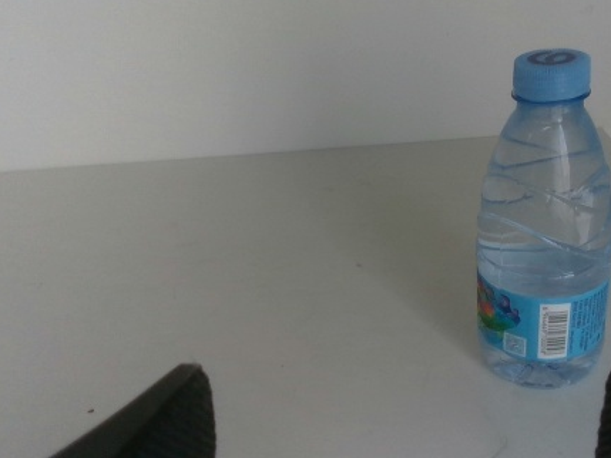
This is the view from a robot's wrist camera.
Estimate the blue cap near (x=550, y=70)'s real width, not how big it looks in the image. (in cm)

Roughly 3.0 cm

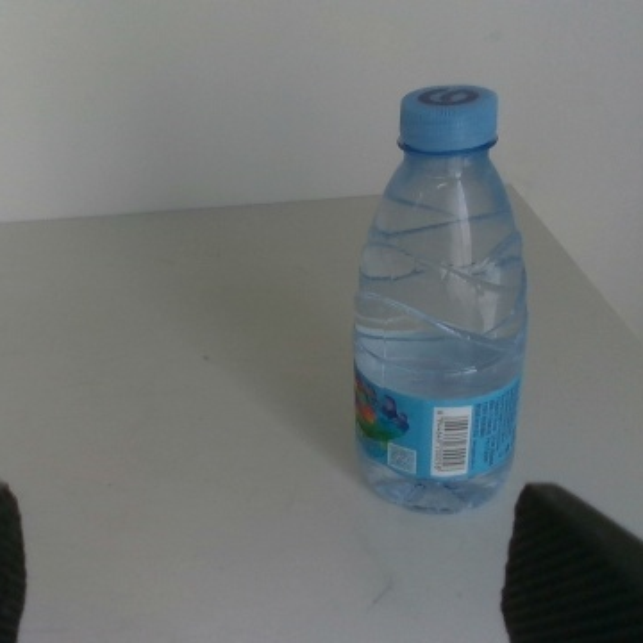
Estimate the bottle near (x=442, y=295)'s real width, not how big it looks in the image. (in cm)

Roughly 6.2 cm

